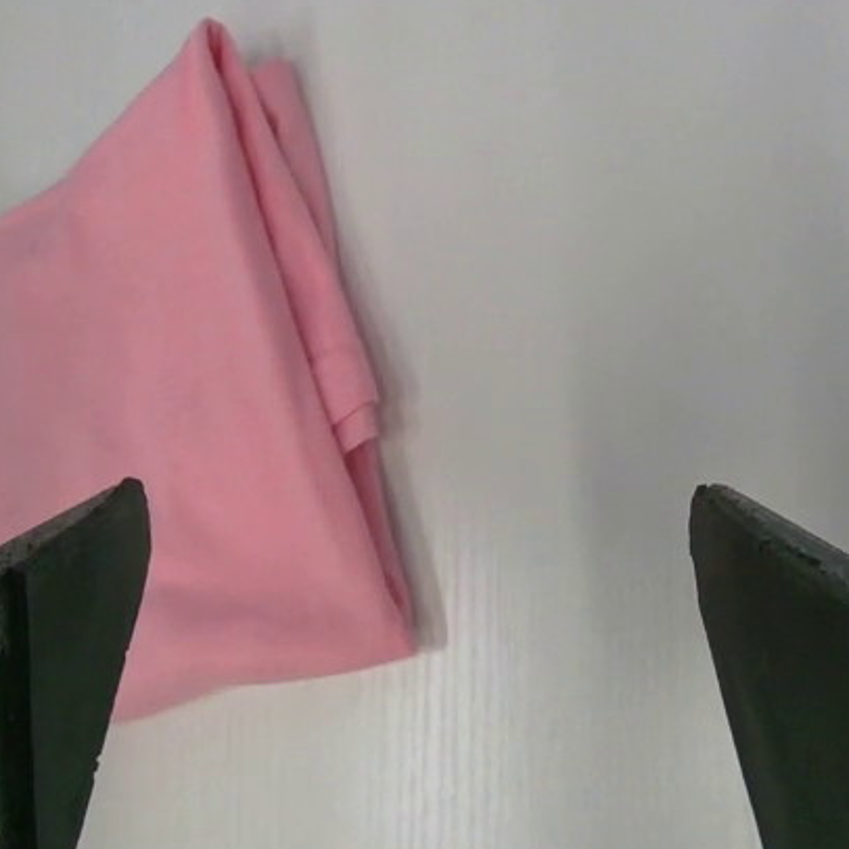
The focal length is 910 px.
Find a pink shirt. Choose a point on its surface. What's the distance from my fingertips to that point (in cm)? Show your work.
Where the fingertips would meet: at (417, 505), depth ≈ 14.9 cm
Pink shirt: at (139, 417), depth ≈ 33.6 cm
Ahead = object depth - fingertip depth = 33.6 - 14.9 = 18.7 cm
Right of the fingertips ≈ -10.9 cm
Down from the fingertips ≈ -0.7 cm
Straight-line distance = √(ahead² + right² + down²) = √(18.7² + (-10.9)² + (-0.7)²) = 21.7 cm
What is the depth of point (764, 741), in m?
0.117
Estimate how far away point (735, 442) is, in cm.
23.4
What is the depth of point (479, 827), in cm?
25.4
